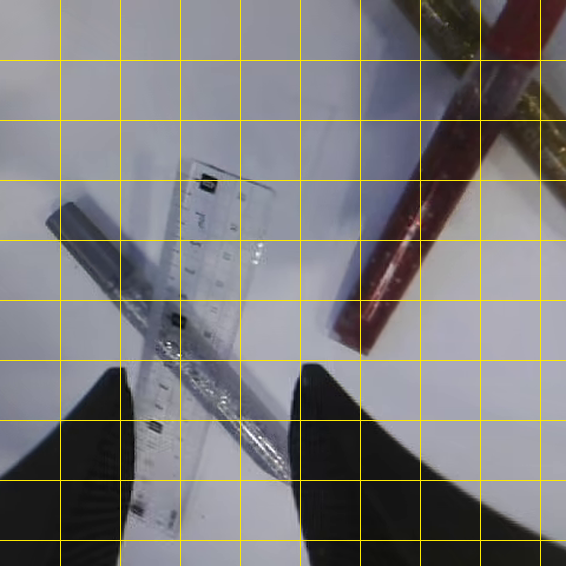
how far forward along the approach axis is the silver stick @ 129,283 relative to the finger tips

Roughly 3.3 inches

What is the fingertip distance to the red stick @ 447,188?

Roughly 3.4 inches

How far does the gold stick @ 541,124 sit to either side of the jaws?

3.5 inches to the right

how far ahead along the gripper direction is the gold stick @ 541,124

Roughly 2.0 inches

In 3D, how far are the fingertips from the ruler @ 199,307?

Roughly 3.5 inches

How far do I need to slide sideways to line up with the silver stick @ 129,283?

1.0 inches to the left

